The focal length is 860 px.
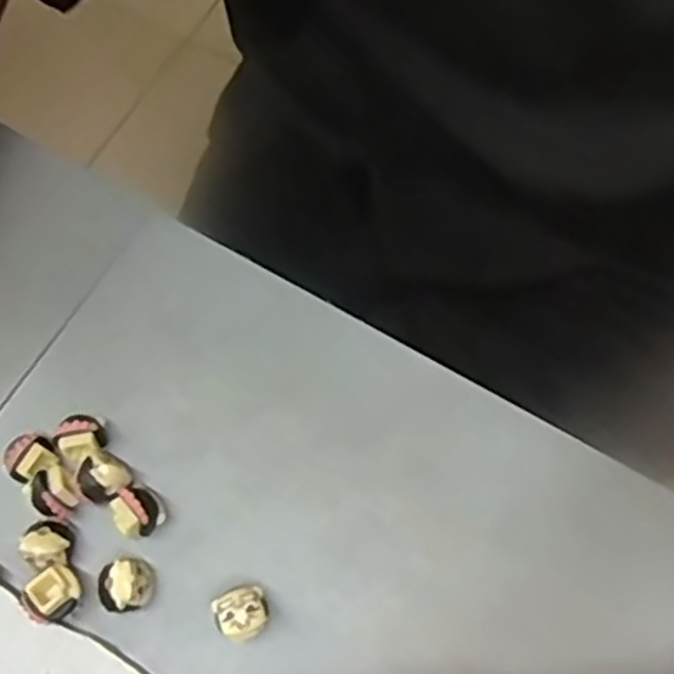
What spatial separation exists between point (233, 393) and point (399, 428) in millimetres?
58

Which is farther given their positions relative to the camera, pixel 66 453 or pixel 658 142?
pixel 658 142

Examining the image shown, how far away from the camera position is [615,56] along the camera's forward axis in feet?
0.987

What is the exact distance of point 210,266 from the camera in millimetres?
310

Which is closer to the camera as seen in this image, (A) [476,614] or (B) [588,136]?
(A) [476,614]

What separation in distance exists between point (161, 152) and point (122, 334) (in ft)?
3.473

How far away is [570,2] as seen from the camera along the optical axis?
0.984ft

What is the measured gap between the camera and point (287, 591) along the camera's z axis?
264 mm

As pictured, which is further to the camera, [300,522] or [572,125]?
[572,125]

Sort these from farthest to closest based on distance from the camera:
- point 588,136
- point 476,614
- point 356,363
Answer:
point 588,136 → point 356,363 → point 476,614

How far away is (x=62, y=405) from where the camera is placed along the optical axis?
0.958 ft

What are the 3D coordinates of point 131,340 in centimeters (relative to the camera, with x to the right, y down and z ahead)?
(-7.2, 0.2, 30.3)

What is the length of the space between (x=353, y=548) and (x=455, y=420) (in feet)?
0.178

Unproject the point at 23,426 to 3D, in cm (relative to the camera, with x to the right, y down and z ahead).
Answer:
(-10.6, 3.1, 28.8)

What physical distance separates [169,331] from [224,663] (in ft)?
0.378

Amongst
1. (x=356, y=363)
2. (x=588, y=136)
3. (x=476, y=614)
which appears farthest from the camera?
(x=588, y=136)

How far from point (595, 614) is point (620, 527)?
2.9 cm

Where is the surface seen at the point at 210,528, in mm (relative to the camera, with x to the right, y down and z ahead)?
(-41, 62, 273)

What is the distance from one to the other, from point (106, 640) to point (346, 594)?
0.076 metres

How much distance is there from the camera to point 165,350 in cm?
30.0

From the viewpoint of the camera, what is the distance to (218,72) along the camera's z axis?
4.392 ft

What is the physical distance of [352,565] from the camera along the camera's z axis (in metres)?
0.268

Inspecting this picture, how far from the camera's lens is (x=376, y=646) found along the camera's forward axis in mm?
257
